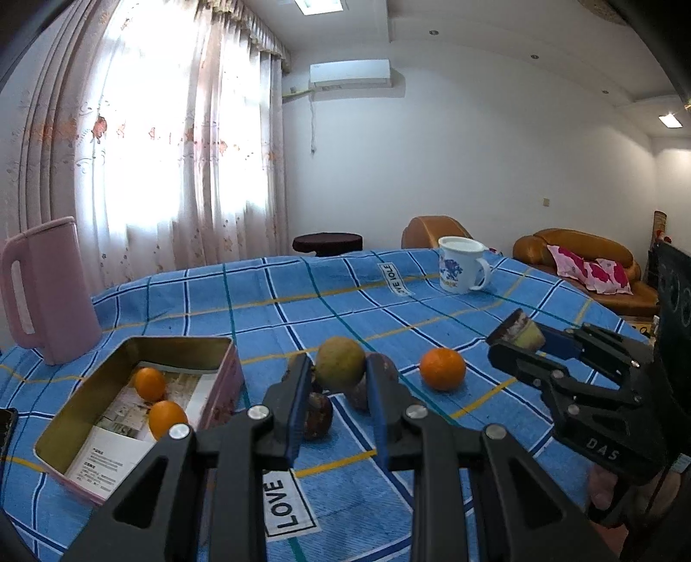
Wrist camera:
the spot at pixel x=257, y=159 depth from viewpoint: 1.96 meters
distance from camera to the spot at pixel x=226, y=116: 1.41 meters
closer to viewer the spot at pixel x=472, y=367 vs the spot at pixel x=505, y=352: the spot at pixel x=505, y=352
the spot at pixel x=469, y=445/the spot at pixel x=382, y=147 farther from lens: the spot at pixel x=382, y=147
true distance the spot at pixel x=226, y=116 to the spot at pixel x=469, y=445: 2.03 meters
